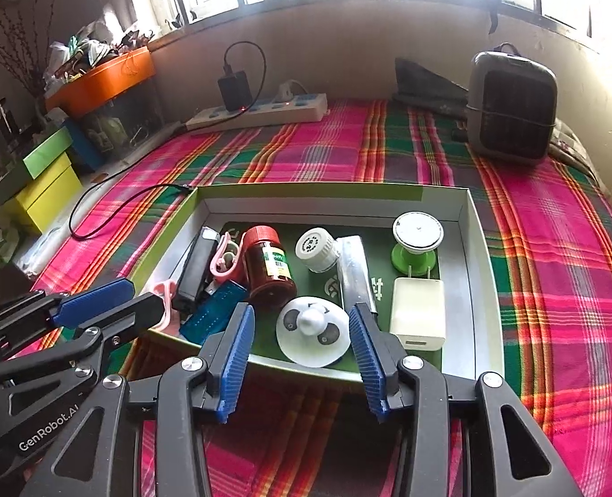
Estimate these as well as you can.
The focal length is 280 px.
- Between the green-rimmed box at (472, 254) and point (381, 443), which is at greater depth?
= green-rimmed box at (472, 254)
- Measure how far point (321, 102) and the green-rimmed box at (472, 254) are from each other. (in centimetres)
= 34.1
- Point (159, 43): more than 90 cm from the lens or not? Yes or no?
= no
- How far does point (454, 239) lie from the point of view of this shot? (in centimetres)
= 19.8
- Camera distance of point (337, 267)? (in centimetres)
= 19.2
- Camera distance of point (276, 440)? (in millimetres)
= 127
